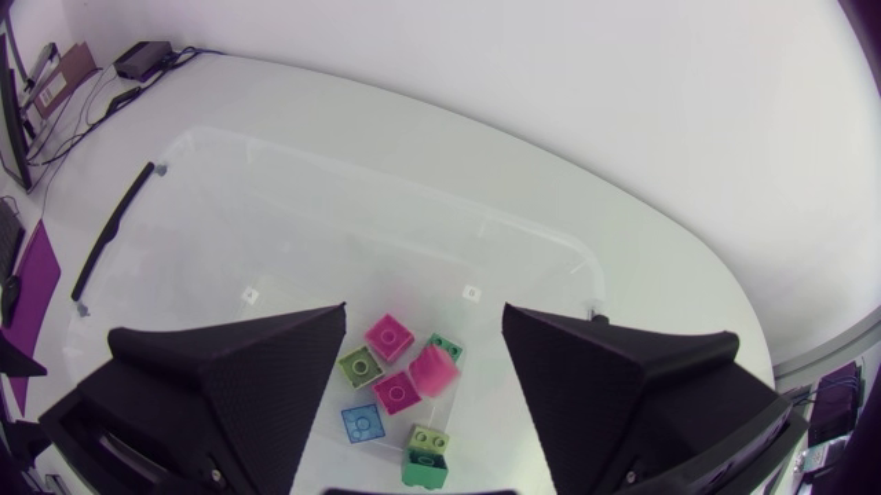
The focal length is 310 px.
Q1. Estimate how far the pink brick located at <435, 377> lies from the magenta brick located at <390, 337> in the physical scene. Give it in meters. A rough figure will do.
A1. about 0.06 meters

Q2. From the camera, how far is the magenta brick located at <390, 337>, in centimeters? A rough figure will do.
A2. about 27 centimeters

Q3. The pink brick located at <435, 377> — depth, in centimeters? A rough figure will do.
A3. about 22 centimeters

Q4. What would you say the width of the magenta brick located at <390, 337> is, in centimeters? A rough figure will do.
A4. about 3 centimeters

